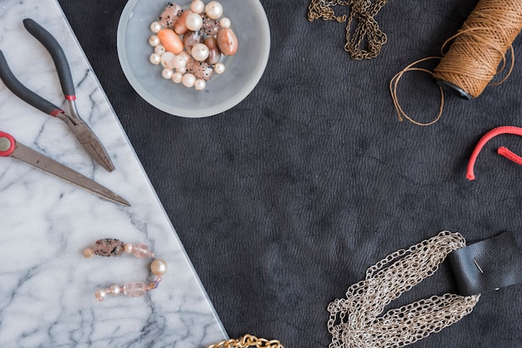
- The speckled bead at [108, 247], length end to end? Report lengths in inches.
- approximately 0.8 inches
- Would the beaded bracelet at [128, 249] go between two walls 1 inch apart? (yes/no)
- no
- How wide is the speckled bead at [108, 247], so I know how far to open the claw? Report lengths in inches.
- approximately 0.5 inches
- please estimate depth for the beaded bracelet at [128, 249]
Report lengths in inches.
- approximately 21.9 inches
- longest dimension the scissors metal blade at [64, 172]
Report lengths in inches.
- approximately 3.5 inches
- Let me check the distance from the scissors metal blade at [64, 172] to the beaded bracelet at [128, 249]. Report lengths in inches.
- approximately 2.7 inches
